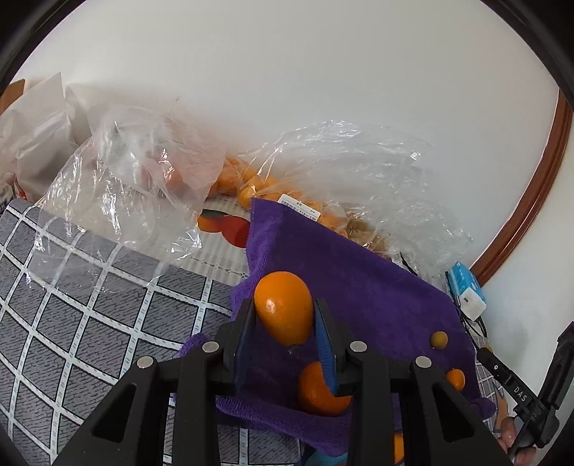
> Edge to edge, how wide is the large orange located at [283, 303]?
2.8 cm
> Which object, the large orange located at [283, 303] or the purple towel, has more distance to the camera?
The farther one is the purple towel.
